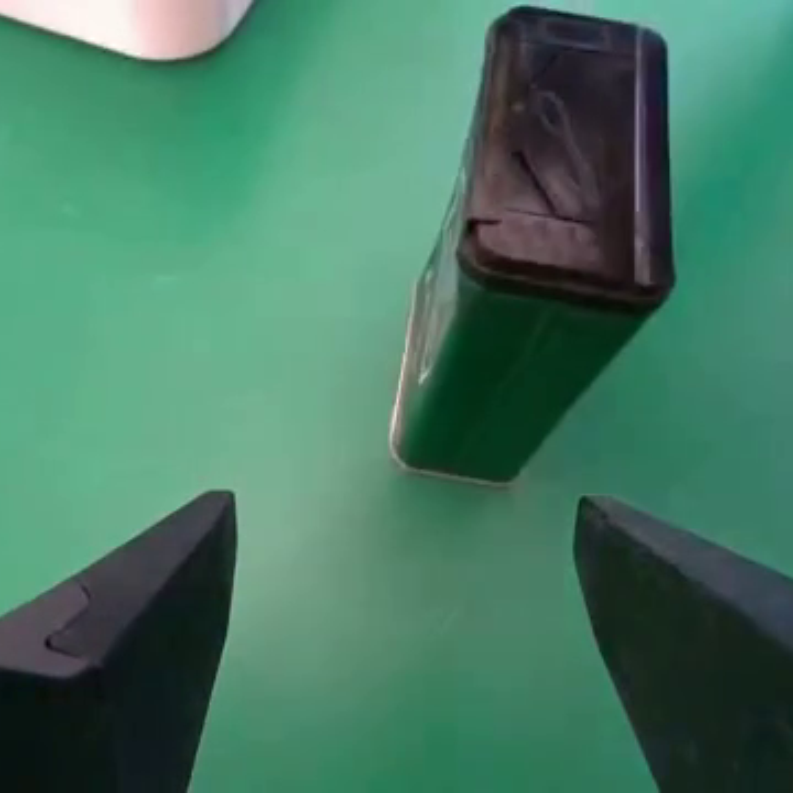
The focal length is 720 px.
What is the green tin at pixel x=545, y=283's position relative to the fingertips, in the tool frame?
Right: 22 mm / up: 37 mm / forward: 7 mm.
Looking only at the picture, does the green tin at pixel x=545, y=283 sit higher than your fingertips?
Yes.
